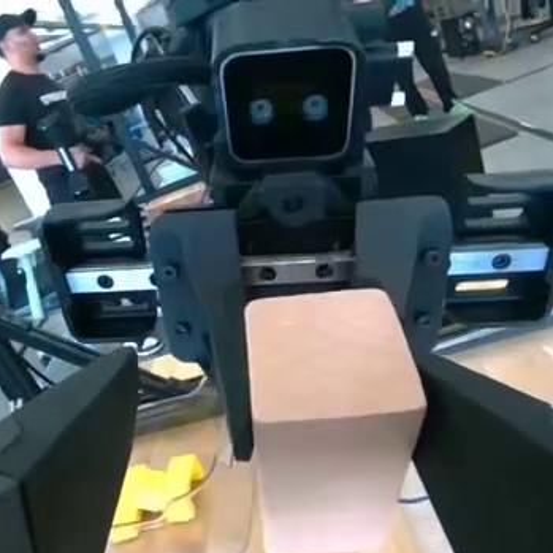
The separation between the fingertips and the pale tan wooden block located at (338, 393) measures 2 centimetres.
